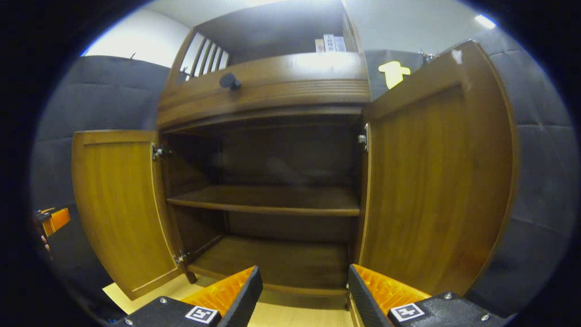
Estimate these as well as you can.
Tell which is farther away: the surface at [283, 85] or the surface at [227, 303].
surface at [283, 85]

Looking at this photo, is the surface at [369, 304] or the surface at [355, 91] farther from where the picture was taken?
surface at [355, 91]

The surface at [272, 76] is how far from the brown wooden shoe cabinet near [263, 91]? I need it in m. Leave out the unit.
0.042

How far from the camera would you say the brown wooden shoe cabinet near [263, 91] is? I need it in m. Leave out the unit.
0.348

